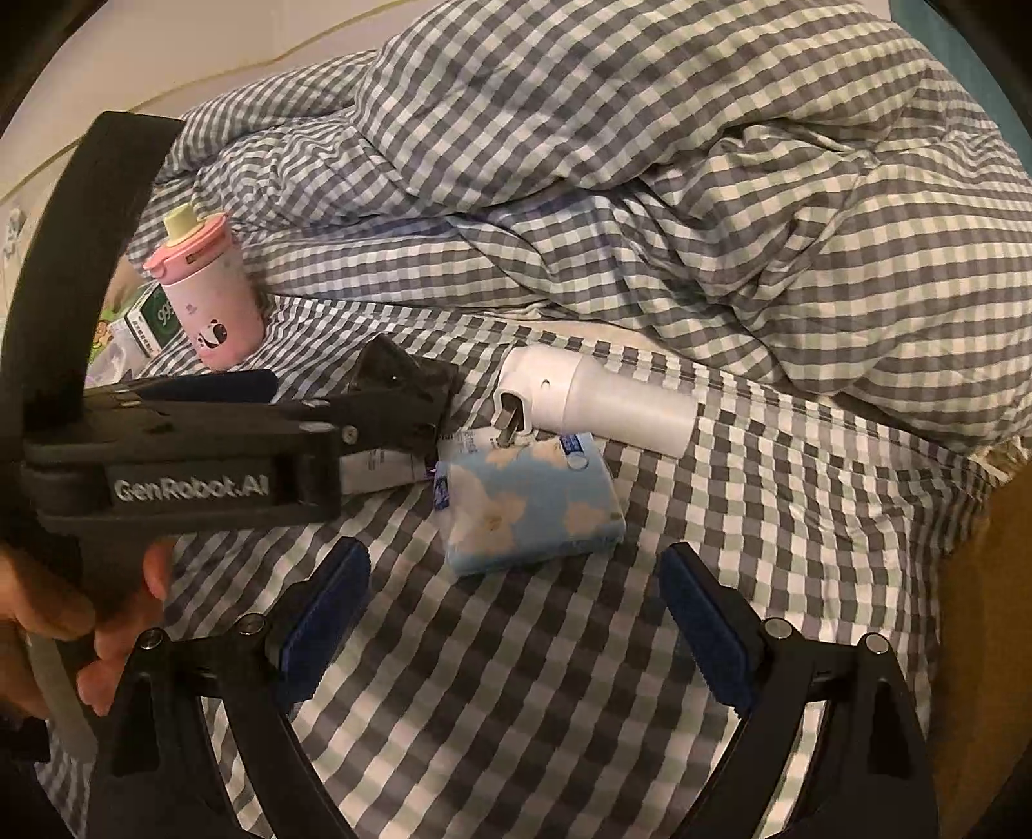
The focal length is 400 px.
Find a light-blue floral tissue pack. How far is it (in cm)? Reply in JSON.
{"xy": [517, 505], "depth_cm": 15.6}
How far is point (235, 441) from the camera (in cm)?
6.2
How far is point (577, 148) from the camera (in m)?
0.20
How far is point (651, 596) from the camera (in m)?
0.14
